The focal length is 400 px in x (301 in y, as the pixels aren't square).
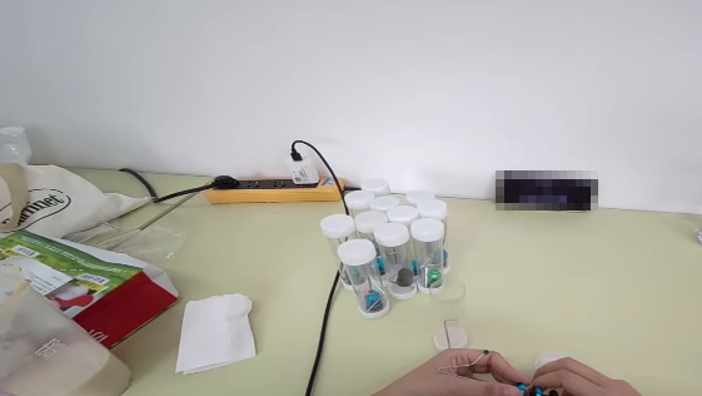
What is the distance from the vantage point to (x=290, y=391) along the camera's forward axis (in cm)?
38.0

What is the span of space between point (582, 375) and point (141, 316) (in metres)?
0.47

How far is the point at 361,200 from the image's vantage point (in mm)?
472

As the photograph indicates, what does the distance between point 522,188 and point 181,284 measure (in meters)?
0.52

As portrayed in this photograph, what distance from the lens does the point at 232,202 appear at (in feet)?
2.41

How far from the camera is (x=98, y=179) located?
890 mm

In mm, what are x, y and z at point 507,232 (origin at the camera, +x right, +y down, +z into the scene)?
(233, 67, 559)

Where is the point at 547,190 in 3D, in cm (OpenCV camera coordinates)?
(31.5, -2.0, 58.9)

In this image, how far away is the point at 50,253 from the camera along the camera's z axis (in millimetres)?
527

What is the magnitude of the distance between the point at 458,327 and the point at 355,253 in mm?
157

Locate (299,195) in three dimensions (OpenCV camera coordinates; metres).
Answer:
(-0.077, -0.004, 0.717)

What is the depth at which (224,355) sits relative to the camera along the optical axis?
1.411 feet

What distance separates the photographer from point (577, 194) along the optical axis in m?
0.56

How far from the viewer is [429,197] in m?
0.46

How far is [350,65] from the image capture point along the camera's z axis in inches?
35.05
